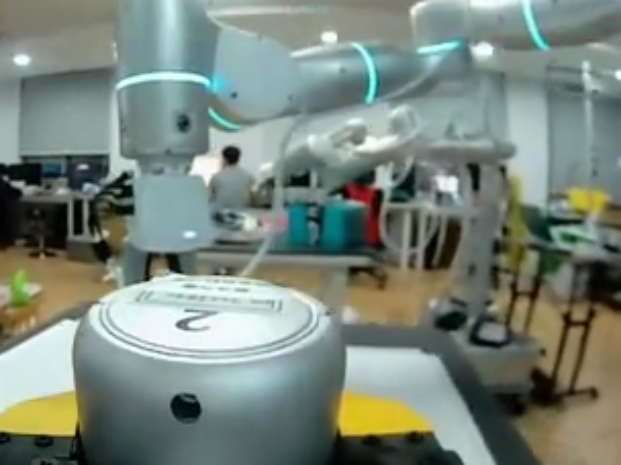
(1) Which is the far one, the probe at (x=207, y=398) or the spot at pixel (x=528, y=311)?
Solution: the spot at pixel (x=528, y=311)
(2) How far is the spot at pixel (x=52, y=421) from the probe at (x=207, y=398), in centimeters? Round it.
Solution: 4 centimeters
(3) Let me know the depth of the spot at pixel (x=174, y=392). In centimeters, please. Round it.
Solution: 6 centimeters
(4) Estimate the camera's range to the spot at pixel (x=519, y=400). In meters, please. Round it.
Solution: 1.86 meters
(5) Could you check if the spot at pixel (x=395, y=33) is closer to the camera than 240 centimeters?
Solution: no
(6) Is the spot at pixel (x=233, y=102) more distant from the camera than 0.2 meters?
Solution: yes
